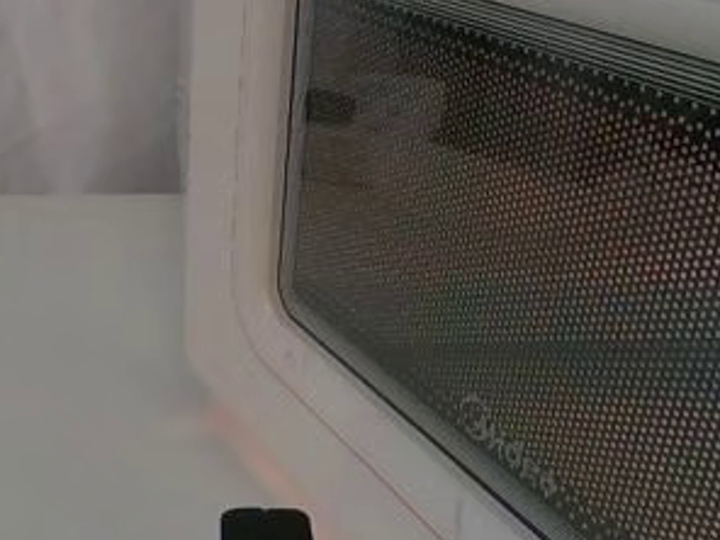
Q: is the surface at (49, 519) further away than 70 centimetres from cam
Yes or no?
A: no
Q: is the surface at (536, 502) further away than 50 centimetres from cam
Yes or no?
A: no
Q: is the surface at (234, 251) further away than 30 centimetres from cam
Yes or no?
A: yes
